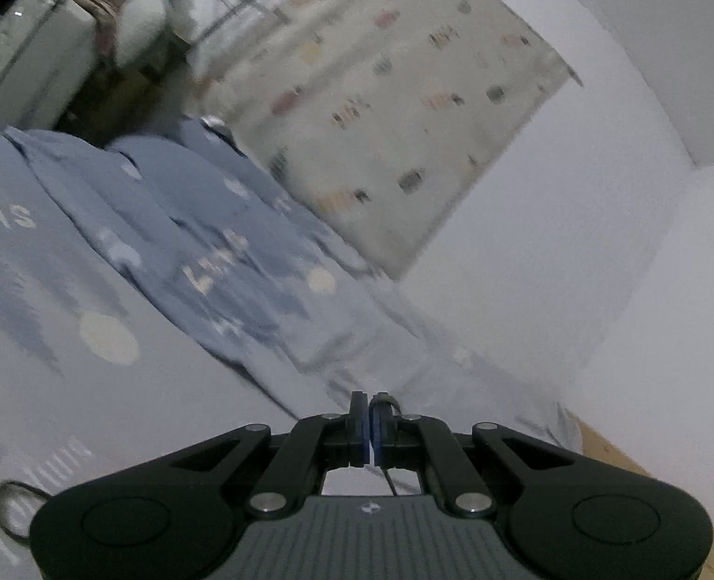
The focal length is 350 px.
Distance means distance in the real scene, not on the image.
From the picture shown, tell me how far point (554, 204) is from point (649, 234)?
742 mm

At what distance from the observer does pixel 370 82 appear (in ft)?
3.92

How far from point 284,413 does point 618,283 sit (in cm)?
173.1

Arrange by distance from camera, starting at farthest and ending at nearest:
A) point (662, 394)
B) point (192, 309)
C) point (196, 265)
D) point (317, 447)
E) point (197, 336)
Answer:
point (662, 394)
point (196, 265)
point (192, 309)
point (197, 336)
point (317, 447)

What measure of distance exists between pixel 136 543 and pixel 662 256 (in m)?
2.18

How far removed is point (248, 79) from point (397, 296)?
1.01m

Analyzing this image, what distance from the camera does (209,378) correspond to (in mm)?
420

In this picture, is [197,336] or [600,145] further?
[600,145]

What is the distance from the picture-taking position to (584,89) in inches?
50.28

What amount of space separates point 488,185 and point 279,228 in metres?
0.87

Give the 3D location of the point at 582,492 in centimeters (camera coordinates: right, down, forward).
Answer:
(4.2, 3.7, 4.7)

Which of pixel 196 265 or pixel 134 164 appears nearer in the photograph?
pixel 196 265

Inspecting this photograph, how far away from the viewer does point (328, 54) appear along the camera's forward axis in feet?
3.80

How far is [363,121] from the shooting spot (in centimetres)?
121.5

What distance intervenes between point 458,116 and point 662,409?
4.707ft

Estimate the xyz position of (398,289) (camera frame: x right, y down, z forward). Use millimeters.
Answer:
(143, -2, 1191)

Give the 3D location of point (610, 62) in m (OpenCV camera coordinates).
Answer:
(1.422, -1.357, 1.273)

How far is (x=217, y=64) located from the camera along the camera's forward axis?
43.43 inches

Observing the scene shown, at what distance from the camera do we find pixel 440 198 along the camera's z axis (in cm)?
127.6

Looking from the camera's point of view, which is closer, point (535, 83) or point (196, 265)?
point (196, 265)

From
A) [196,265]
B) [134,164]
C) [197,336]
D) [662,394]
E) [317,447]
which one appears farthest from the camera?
[662,394]

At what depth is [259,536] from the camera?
45 millimetres

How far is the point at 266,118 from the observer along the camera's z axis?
1.17 meters
